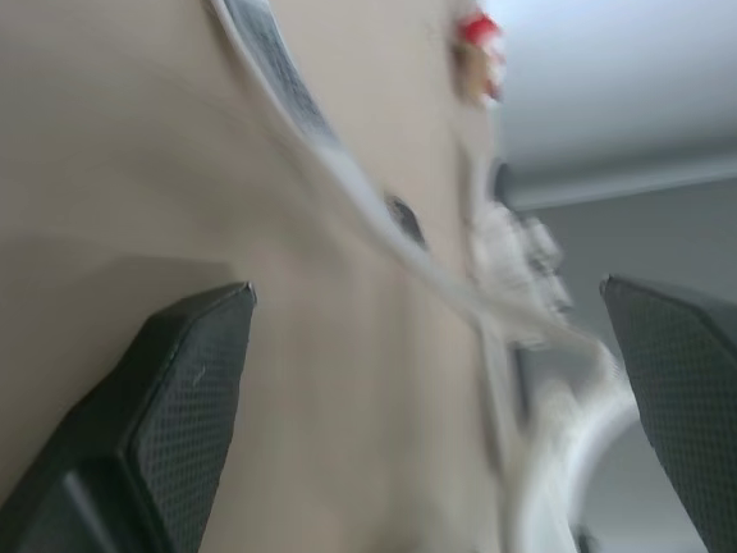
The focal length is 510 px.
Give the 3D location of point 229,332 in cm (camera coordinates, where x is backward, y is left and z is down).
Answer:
(-8.6, 2.3, 0.9)

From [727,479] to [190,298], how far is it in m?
0.083

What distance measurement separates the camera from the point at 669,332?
7.7cm

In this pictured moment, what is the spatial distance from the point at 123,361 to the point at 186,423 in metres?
0.012

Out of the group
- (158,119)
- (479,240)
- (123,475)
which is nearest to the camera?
(123,475)

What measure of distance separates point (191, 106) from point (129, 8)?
1.8 centimetres

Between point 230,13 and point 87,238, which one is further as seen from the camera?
point 230,13

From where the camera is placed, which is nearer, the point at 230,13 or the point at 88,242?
the point at 88,242

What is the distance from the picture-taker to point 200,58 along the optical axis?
0.323 feet

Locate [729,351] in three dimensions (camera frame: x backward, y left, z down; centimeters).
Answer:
(-6.4, -4.7, 1.0)

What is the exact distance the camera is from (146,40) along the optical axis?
0.089 m

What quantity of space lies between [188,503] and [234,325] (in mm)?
30

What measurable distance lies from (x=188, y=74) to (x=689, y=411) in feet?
0.334

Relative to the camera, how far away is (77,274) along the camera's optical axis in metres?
0.070

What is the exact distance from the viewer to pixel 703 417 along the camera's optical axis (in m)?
0.069

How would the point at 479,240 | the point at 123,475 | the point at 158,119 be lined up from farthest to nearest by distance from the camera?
the point at 479,240 > the point at 158,119 > the point at 123,475

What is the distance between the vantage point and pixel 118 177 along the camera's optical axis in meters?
0.080

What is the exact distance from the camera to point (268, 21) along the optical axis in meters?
0.112

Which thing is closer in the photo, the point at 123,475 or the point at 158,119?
the point at 123,475

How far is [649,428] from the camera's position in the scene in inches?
3.31

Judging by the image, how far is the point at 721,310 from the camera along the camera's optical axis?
72mm

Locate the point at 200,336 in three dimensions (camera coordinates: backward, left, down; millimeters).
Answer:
(-74, 24, 9)
